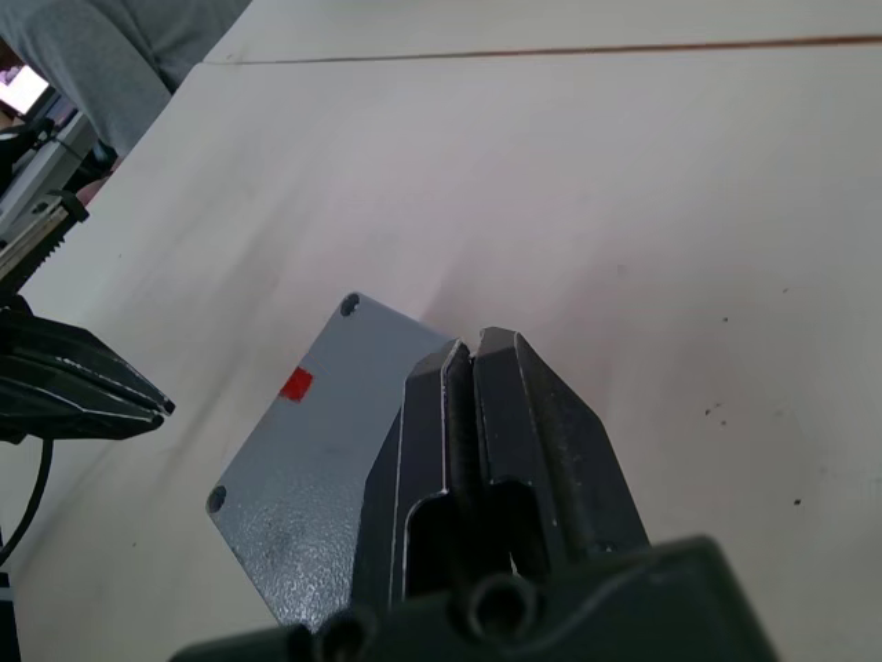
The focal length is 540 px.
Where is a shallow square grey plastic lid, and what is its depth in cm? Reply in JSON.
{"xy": [285, 499], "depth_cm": 13.2}
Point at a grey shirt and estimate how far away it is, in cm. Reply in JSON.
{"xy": [117, 55], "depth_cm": 78.1}
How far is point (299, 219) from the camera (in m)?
0.274
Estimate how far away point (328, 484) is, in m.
0.129
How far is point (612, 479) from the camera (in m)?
0.065
